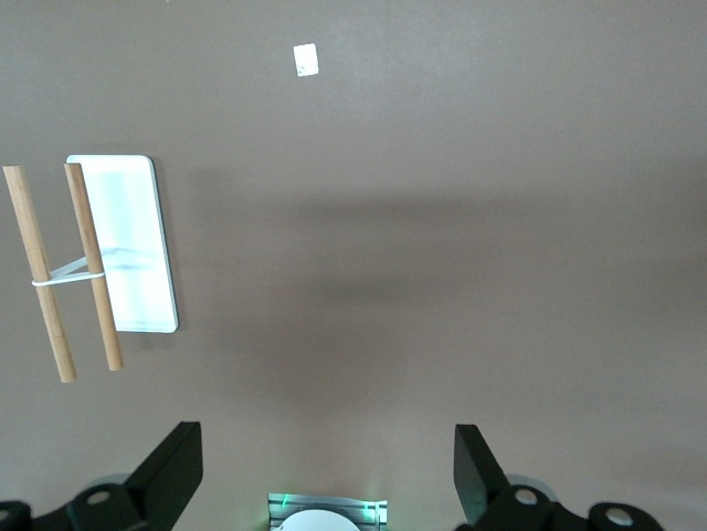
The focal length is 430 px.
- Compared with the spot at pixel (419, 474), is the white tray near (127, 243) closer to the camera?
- Yes
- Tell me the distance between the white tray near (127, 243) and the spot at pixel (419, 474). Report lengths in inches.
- 20.9 in
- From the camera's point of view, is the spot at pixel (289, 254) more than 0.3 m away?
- Yes
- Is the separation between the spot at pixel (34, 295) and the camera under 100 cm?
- Yes
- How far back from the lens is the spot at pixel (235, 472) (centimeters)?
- 67.4 cm
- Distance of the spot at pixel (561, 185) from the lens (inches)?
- 19.3 in
